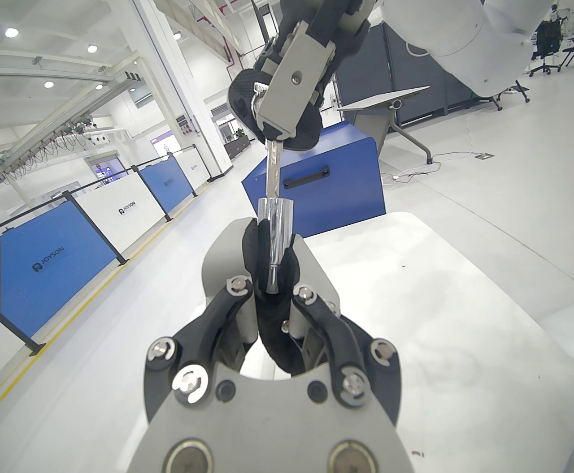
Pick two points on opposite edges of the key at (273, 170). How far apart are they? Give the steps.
True size: about 3.1 cm
Edge pixels: (273, 197), (274, 140)
Size in the image = sqrt((274 - 273)^2 + (197 - 140)^2) = 57 px
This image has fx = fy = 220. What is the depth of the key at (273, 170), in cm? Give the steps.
Distance = focal length * true size / size in the image = 220 * 3.1 / 57 = 12.0 cm
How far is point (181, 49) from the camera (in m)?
5.42
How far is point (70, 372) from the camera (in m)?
1.46
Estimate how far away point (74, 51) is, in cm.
373.6
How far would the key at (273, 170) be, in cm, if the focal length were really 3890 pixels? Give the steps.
Distance = focal length * true size / size in the image = 3890 * 3.1 / 57 = 211.6 cm
